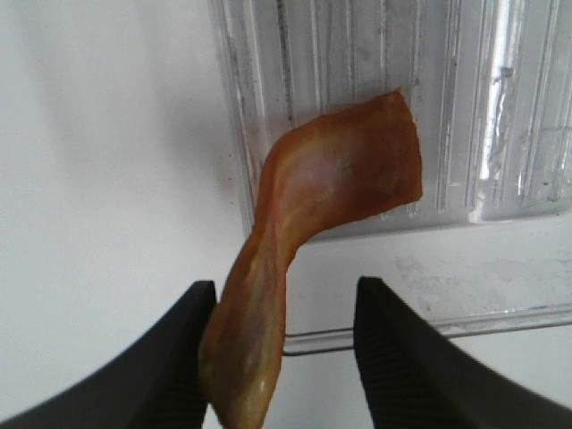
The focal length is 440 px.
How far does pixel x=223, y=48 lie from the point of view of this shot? 14.3 centimetres
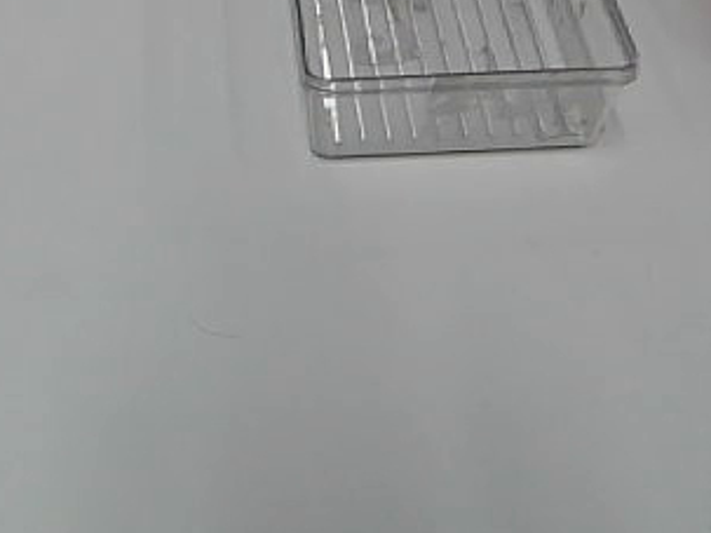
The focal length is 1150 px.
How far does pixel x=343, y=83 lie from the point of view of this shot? 44.8 centimetres
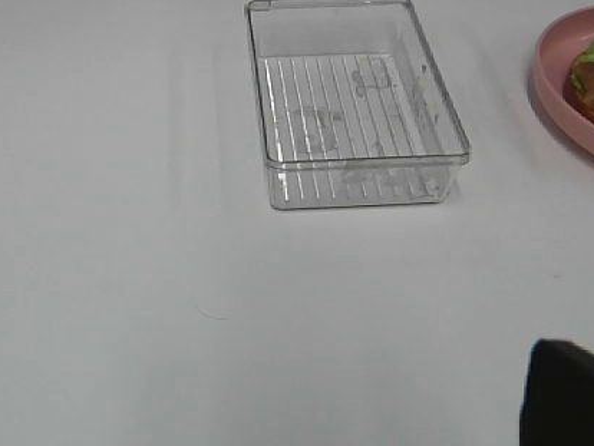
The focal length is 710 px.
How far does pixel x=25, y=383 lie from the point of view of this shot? 38.2 centimetres
